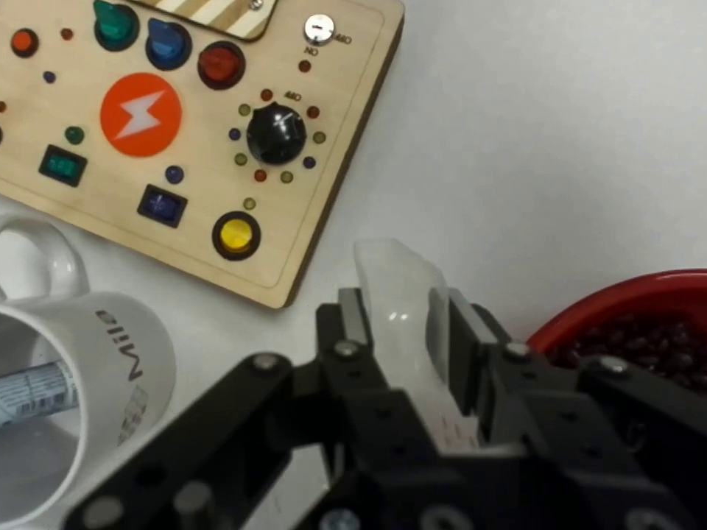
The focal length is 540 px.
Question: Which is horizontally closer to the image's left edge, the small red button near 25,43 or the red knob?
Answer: the small red button

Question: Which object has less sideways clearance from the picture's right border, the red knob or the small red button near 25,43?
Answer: the red knob

